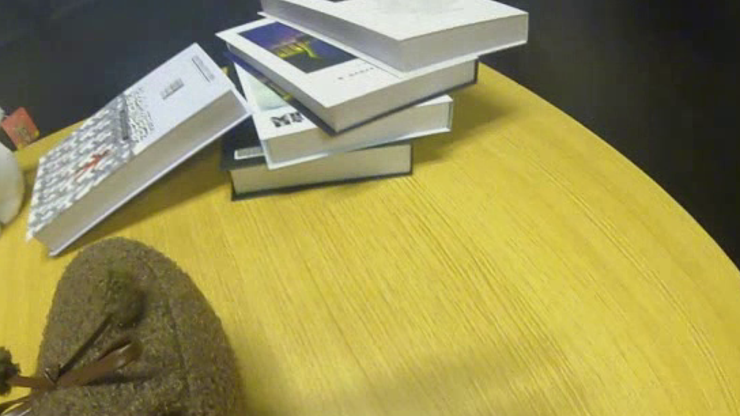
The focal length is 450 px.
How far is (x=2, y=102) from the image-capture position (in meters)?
0.545

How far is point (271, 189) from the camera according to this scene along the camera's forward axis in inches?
15.36

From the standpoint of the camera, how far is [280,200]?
382mm

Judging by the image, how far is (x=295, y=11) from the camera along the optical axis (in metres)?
0.422

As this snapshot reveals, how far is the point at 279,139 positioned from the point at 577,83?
1.804 ft

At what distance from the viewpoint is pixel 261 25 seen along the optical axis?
1.527 ft

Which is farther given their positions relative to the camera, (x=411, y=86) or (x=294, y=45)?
(x=294, y=45)

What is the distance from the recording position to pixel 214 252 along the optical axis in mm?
341

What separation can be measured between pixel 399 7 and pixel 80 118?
1.945 ft

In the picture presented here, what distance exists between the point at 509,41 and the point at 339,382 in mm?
331

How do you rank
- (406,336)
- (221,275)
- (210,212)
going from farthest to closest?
(210,212) → (221,275) → (406,336)

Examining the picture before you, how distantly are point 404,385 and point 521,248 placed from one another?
6.04 inches

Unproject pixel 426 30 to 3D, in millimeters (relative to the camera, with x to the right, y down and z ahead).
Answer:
(53, -155, 320)

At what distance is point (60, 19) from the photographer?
535 millimetres

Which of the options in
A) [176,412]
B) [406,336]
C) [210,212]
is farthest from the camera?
[210,212]

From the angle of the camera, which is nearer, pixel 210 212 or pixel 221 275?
pixel 221 275

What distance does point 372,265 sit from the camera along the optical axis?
0.330 meters

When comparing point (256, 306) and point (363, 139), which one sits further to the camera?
point (363, 139)

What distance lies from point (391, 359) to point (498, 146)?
26.5 cm

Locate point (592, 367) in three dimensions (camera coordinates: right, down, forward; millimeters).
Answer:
(161, 111, 260)

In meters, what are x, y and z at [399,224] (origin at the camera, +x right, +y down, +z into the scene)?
(0.024, 0.015, 0.359)

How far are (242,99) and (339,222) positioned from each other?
0.141 m

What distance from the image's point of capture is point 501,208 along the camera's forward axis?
1.207ft
